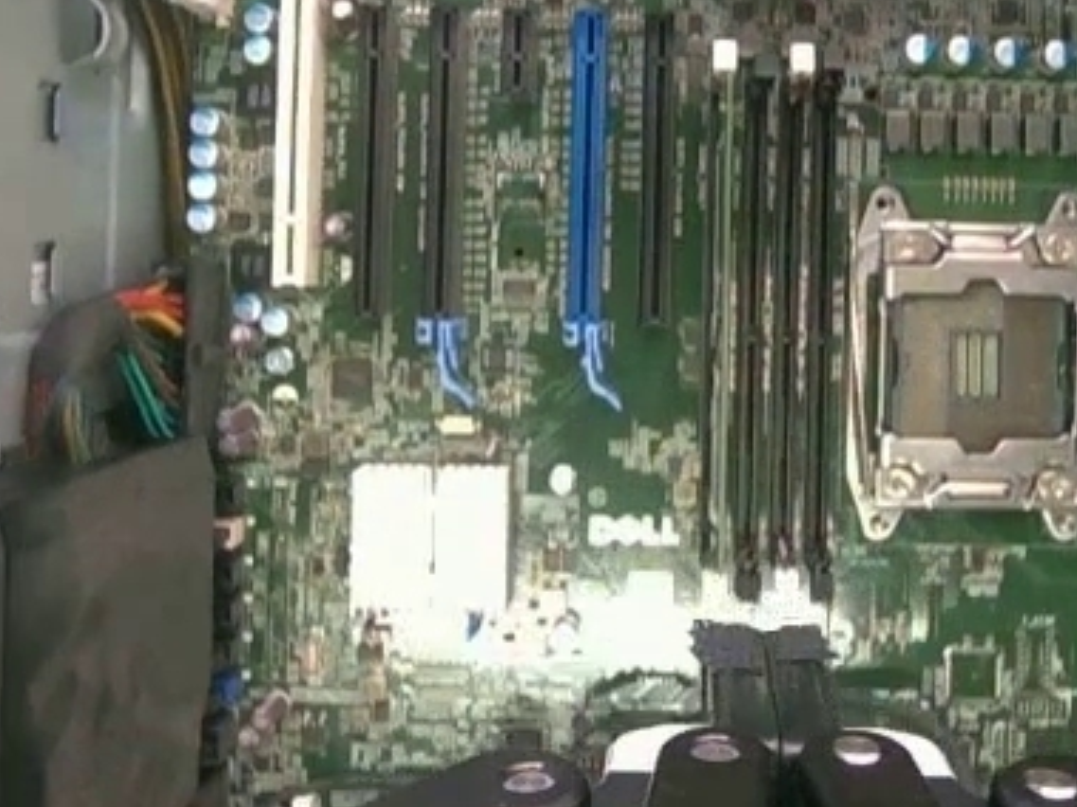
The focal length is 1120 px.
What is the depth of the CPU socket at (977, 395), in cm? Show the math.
Physical size: about 8.4 cm
Edge pixels: (977, 223), (977, 510)
Apparent size = 510 - 223 = 287 px
Distance from the camera = focal length * physical size / apparent size = 1120 * 8.4 / 287 = 32.8 cm
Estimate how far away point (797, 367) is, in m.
0.33
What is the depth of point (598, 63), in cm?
32.4
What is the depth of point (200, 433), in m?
0.30
